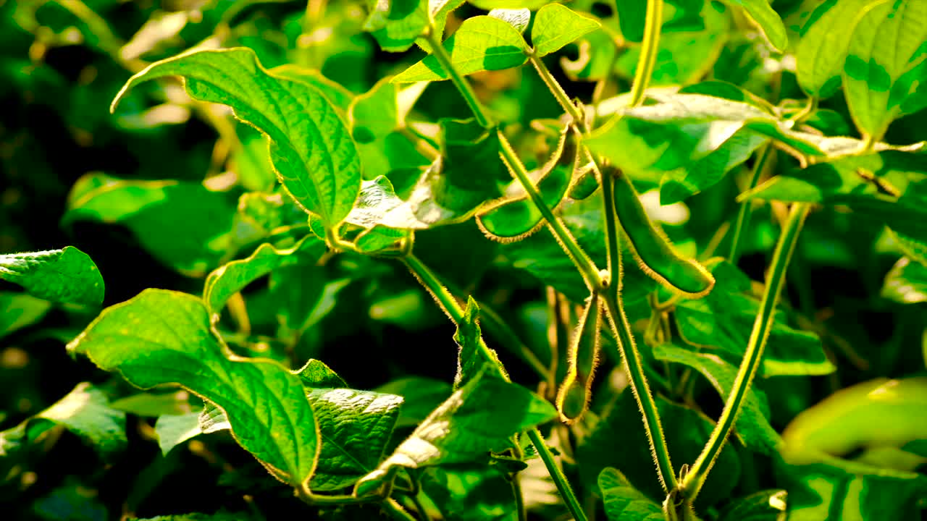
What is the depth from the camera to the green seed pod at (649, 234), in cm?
77.6
